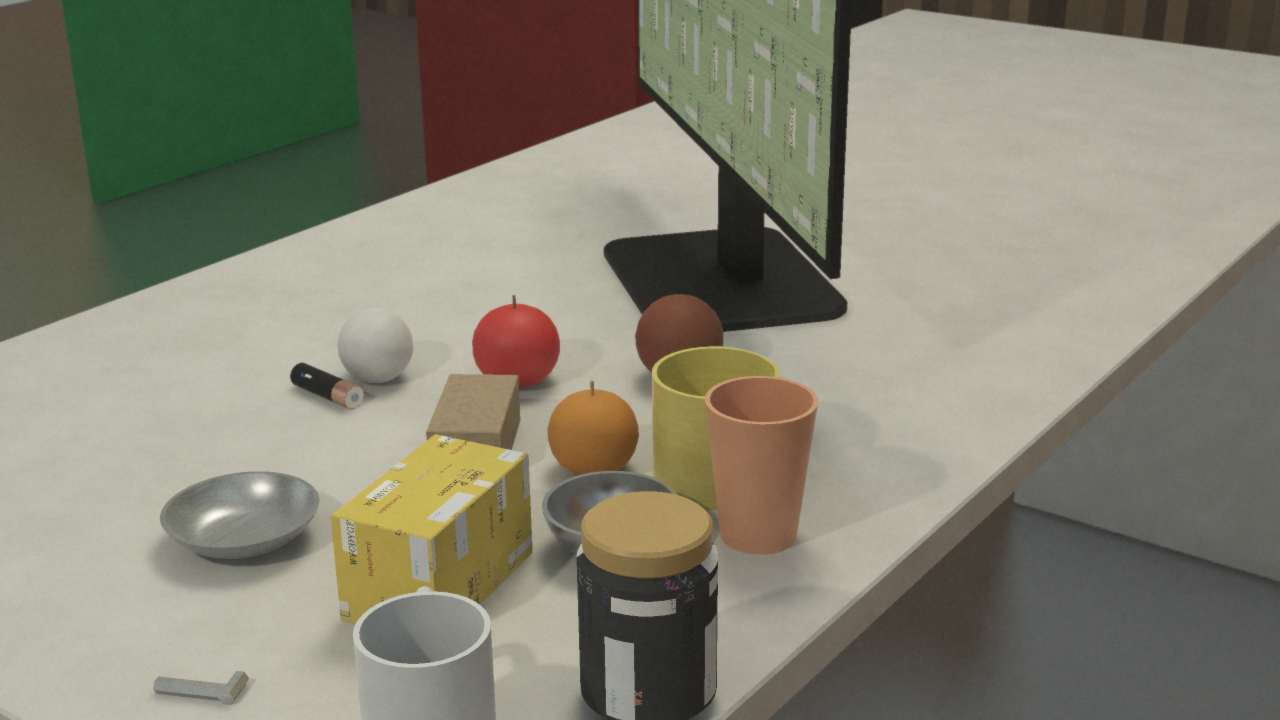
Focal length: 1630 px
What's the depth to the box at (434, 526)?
89.6 centimeters

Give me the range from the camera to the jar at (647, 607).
80.4 centimeters

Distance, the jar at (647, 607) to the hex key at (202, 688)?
25.0 centimeters

